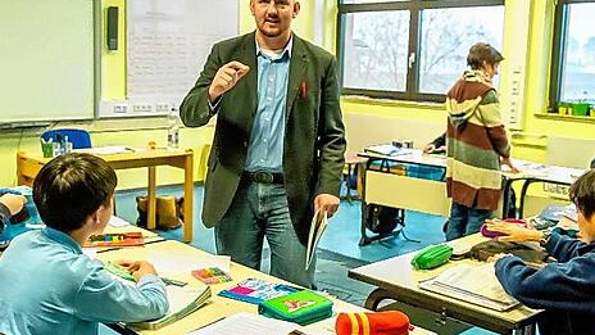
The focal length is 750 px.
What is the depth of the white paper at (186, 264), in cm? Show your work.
Edges: (144, 259), (231, 261)
Actual size ≈ 26.7 cm
Size in the image = sqrt((231 - 144)^2 + (261 - 259)^2) = 87 px
Depth = focal length * actual size / size in the image = 750 * 26.7 / 87 = 230.2 cm
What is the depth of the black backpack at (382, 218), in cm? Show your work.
Edges: (366, 220), (399, 220)
Actual size ≈ 24.6 cm
Size in the image = 399 - 366 = 33 px
Depth = focal length * actual size / size in the image = 750 * 24.6 / 33 = 559.1 cm
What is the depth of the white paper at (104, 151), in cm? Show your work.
Edges: (75, 151), (131, 148)
Actual size ≈ 41.2 cm
Size in the image = sqrt((131 - 75)^2 + (151 - 148)^2) = 56 px
Depth = focal length * actual size / size in the image = 750 * 41.2 / 56 = 551.8 cm
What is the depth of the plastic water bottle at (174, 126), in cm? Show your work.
Edges: (173, 107), (173, 148)
Actual size ≈ 32.3 cm
Size in the image = 148 - 107 = 41 px
Depth = focal length * actual size / size in the image = 750 * 32.3 / 41 = 590.9 cm
